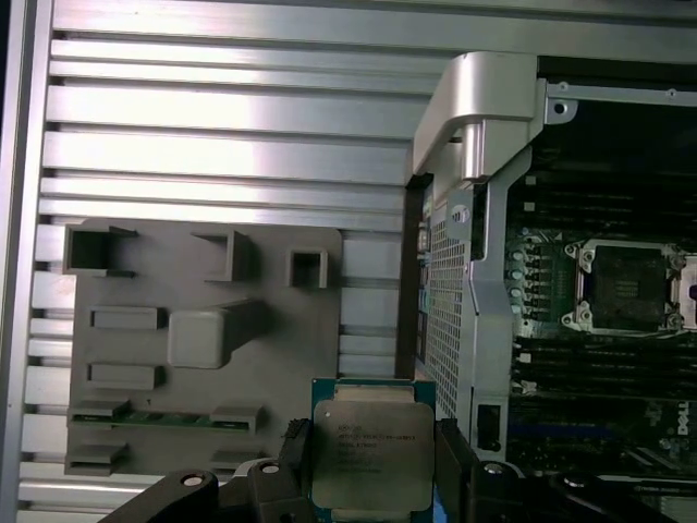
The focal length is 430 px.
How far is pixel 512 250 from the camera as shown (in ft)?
1.12

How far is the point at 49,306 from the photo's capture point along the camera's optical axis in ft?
1.18

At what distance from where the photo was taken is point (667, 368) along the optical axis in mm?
336

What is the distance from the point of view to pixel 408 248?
342mm

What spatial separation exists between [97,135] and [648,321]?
47.8 cm

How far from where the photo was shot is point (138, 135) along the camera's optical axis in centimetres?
36.5

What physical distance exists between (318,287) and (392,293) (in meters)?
0.06

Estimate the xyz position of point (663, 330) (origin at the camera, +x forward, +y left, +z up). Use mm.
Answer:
(338, -251, -50)

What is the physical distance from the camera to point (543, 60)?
0.631 feet

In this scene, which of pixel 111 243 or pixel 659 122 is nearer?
pixel 659 122

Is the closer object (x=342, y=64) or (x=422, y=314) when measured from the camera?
(x=422, y=314)

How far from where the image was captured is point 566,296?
339mm

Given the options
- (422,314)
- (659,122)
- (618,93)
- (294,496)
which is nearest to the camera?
(294,496)

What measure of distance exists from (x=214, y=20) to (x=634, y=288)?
0.41m

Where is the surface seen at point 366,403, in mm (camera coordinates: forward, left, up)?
(152, -7, -48)

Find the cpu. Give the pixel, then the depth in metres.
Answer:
[370, 455], 0.151 metres

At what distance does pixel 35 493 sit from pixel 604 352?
47.9 cm

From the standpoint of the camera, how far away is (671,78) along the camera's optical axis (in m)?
0.19
